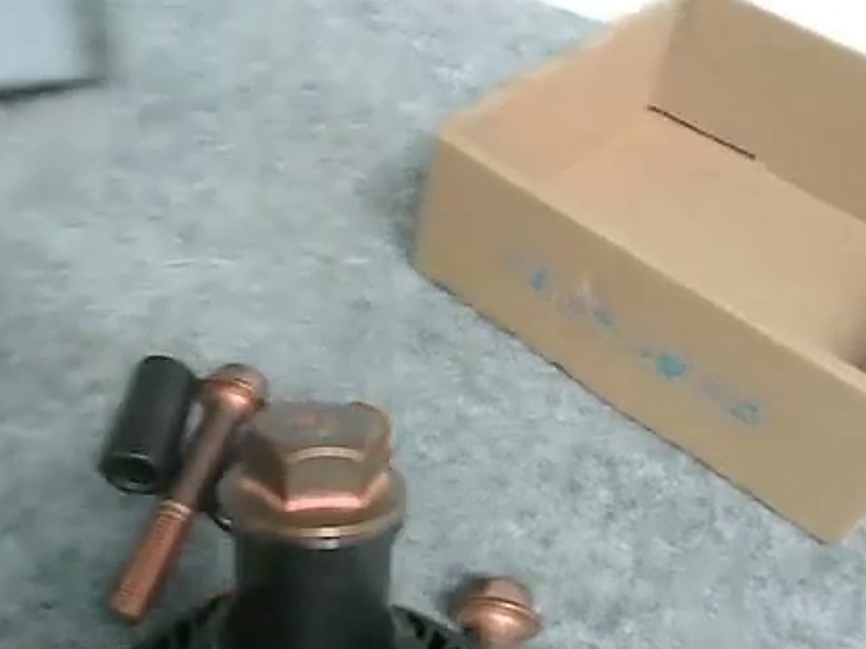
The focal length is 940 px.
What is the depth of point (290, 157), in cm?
33.8
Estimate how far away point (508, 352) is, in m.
0.29
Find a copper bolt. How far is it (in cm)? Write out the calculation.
Location: (236, 392)
Endpoints: (113, 611), (248, 367)
Span in the image = √((248 − 113)² + (611 − 367)²) = 279 px
True span ≈ 7.4 cm
Depth = focal length × true span ÷ span in the image = 940 × 7.4 ÷ 279 = 24.9 cm
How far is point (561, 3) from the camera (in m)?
0.43
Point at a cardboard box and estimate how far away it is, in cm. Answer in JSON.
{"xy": [717, 211], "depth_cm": 34.1}
